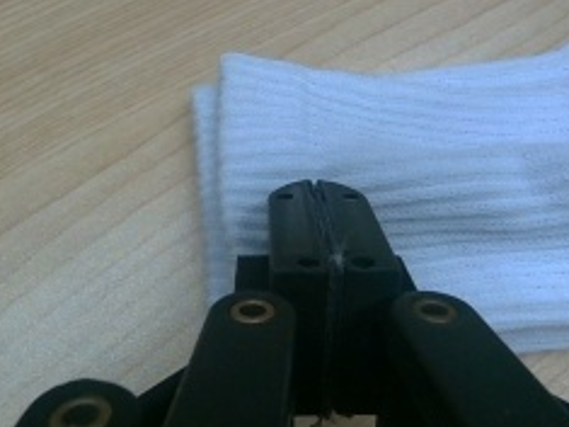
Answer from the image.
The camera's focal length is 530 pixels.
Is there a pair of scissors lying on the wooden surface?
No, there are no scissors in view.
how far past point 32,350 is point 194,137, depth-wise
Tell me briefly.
I'd say 21 mm.
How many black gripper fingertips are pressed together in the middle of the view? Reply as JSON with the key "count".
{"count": 2}
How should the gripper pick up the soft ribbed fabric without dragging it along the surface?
Open the jaws, pinch a fold of the fabric gently, and lift it straight up before moving sideways.
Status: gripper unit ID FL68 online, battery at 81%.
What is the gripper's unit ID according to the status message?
The gripper's unit ID is FL68.
